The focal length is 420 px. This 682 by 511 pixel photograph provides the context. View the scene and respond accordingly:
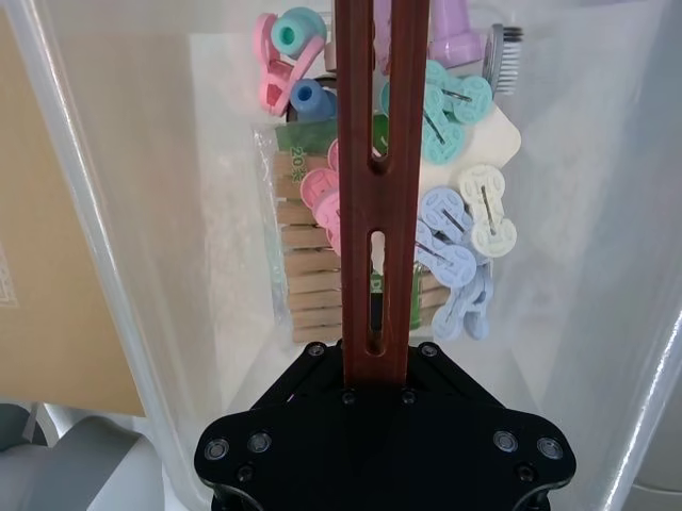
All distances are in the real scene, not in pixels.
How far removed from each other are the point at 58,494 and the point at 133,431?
104 mm

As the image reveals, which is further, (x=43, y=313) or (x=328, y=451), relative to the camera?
(x=43, y=313)

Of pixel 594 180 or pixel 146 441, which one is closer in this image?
pixel 594 180

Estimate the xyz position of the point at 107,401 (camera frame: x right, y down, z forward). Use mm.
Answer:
(-270, 170, 483)

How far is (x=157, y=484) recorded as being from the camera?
0.563 meters

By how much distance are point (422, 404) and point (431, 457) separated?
0.018m

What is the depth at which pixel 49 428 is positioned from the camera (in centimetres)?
59.9

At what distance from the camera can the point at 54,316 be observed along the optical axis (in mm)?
444

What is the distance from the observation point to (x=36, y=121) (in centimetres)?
36.5

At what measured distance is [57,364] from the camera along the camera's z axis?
46.9 centimetres

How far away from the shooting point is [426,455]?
106mm

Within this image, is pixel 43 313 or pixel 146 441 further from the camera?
pixel 146 441

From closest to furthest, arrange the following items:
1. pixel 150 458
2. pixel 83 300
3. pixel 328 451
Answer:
1. pixel 328 451
2. pixel 83 300
3. pixel 150 458

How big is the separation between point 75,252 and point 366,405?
15.74 inches

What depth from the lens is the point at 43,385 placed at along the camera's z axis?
0.484 meters

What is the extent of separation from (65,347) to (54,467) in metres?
0.149

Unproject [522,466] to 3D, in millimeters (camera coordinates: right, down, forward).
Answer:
(46, 53, 103)

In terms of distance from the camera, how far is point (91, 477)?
480mm

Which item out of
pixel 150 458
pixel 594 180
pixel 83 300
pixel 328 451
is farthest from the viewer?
pixel 150 458

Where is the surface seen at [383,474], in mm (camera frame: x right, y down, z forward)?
(11, 53, 101)

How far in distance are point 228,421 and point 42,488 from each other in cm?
50.8

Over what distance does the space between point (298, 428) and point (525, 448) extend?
0.060 metres

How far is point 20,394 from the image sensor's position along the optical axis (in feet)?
1.618
